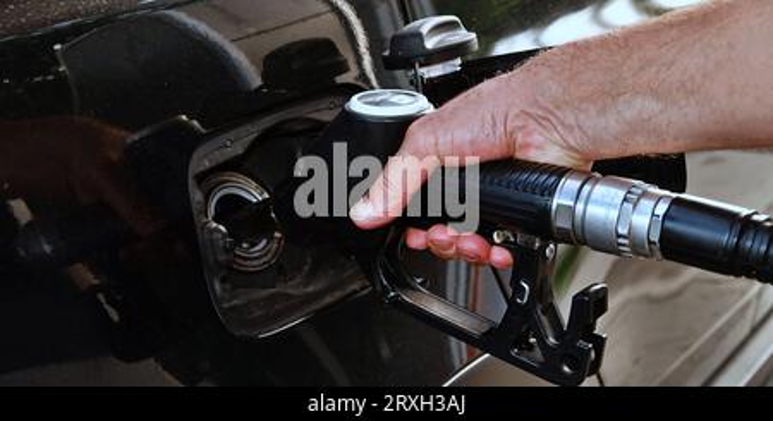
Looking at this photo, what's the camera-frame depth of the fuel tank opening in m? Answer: 0.852
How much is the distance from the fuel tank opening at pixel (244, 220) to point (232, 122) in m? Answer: 0.060
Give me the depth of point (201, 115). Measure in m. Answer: 0.825
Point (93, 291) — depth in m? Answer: 0.788
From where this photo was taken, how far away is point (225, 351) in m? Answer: 0.858
